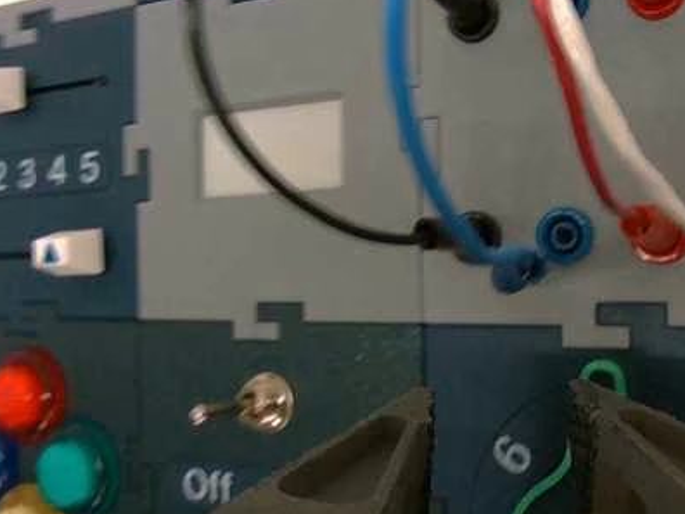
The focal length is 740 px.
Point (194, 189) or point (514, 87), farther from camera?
Point (194, 189)
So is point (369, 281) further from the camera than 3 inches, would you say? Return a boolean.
True
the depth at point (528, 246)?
About 6.9 inches
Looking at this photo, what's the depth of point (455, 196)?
About 7.3 inches
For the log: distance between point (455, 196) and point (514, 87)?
About 1.2 inches
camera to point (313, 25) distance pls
About 8.3 inches
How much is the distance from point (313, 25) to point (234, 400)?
About 4.3 inches
